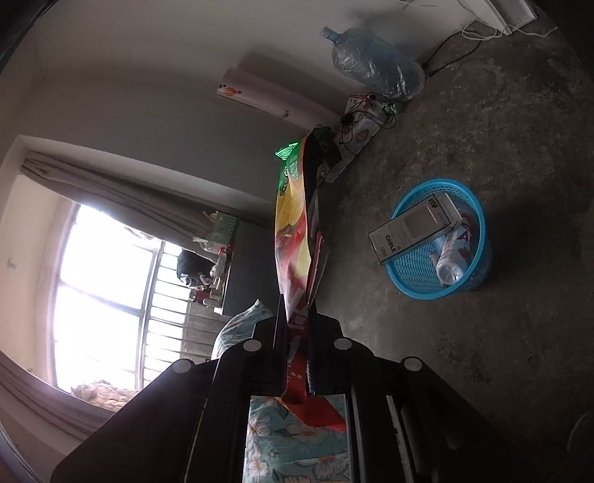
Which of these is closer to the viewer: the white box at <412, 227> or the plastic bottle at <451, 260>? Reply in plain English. Comparing the white box at <412, 227> with the plastic bottle at <451, 260>, the nearer to the camera is the plastic bottle.
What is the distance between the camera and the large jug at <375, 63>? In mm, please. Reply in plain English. Along the camera's viewing axis, the large jug at <375, 63> is 692 millimeters out.
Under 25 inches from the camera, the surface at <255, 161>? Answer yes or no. no
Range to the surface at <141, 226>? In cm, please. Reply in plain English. The depth of the surface at <141, 226> is 129.3 centimeters.
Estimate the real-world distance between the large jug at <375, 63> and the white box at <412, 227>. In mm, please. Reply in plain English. The estimated distance from the white box at <412, 227> to the large jug at <375, 63> is 772 millimeters.
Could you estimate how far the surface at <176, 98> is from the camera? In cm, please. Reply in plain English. The surface at <176, 98> has a depth from the camera of 116.9 centimeters.
